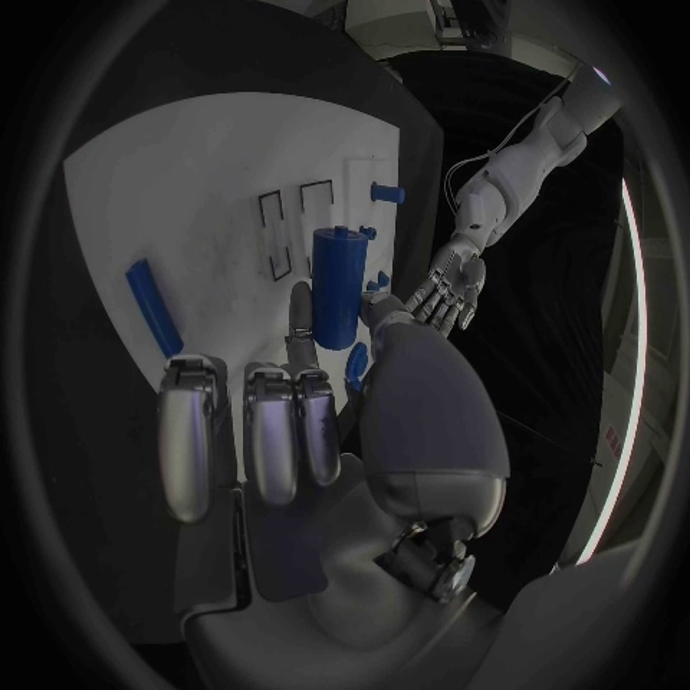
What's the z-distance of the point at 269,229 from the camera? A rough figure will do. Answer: 5 inches
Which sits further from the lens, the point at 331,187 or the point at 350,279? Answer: the point at 331,187
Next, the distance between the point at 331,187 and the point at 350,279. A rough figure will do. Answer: 4 inches
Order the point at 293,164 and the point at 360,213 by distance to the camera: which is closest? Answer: the point at 293,164
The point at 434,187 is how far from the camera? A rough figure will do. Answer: 18 inches
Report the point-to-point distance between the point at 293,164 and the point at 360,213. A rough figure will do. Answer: 4 inches
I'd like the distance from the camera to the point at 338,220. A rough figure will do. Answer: 8 inches
